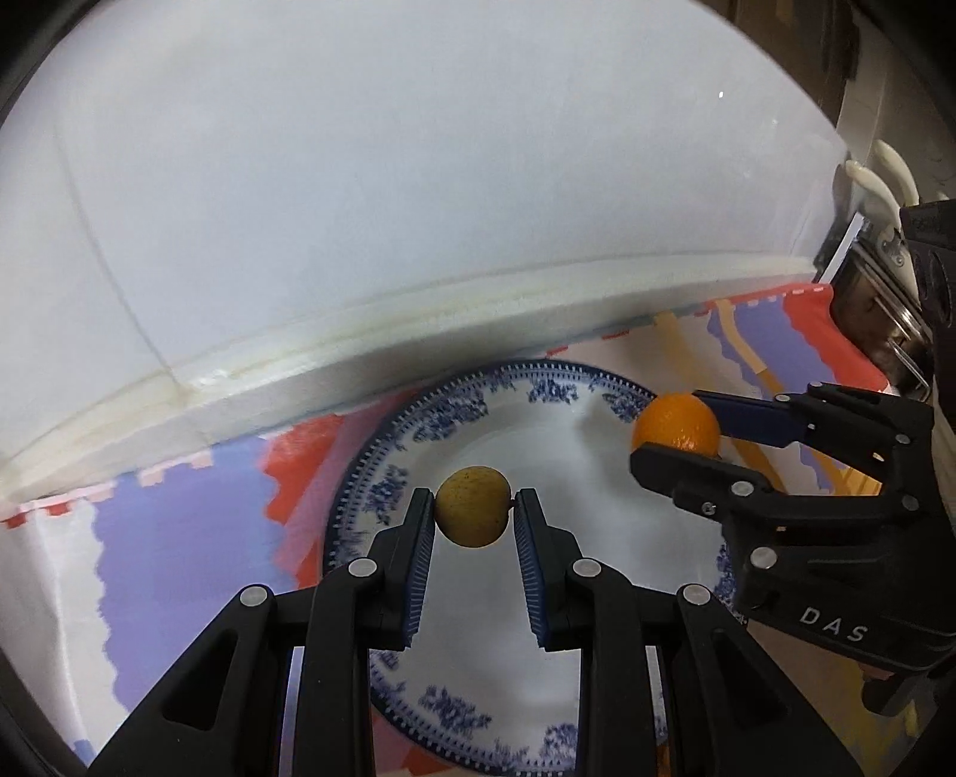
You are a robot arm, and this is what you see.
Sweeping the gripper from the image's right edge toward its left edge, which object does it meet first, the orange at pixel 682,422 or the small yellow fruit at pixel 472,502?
the orange
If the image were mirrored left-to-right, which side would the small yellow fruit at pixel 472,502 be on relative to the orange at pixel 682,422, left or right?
right
